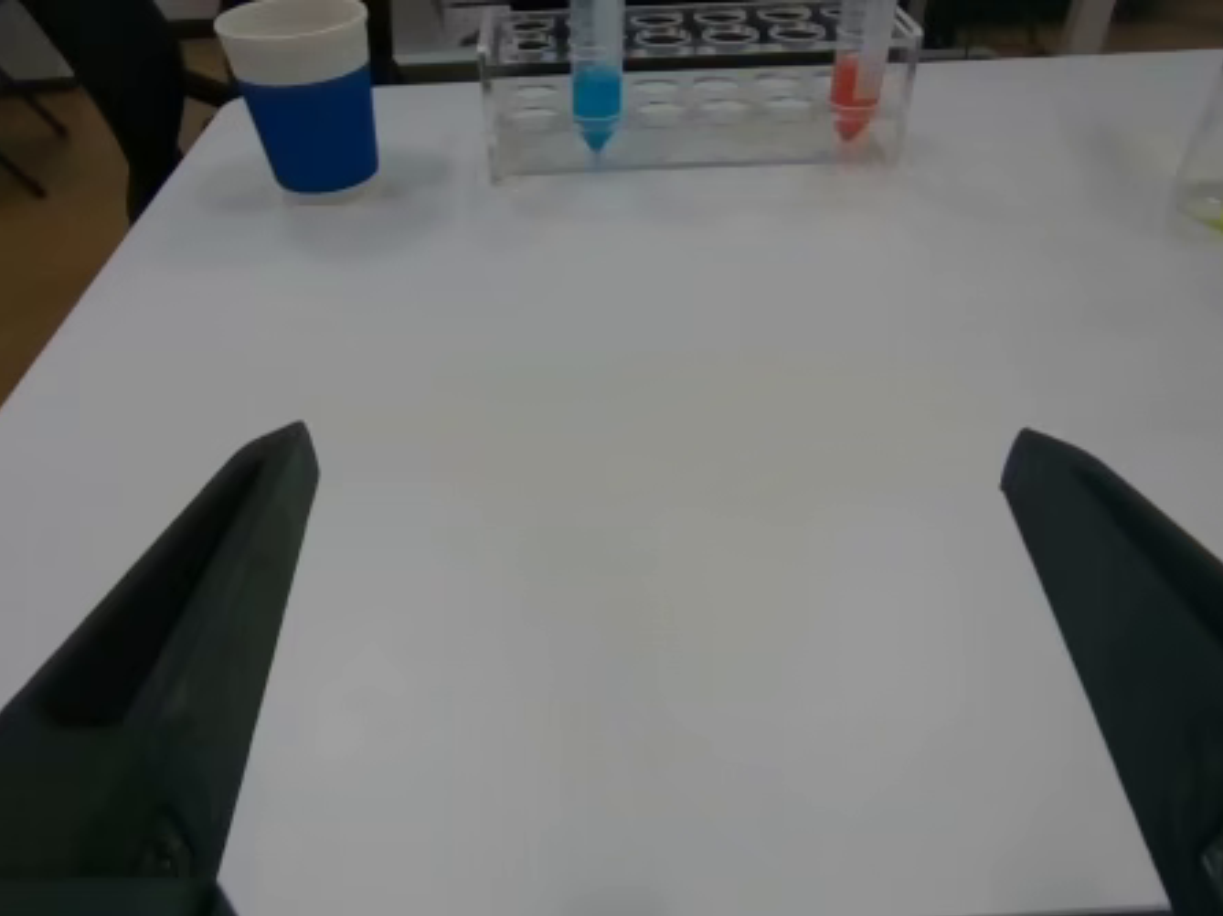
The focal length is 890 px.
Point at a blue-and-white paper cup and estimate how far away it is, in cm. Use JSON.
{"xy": [316, 154], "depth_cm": 48.0}
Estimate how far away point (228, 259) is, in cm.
45.9
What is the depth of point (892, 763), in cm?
24.2
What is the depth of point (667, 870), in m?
0.223
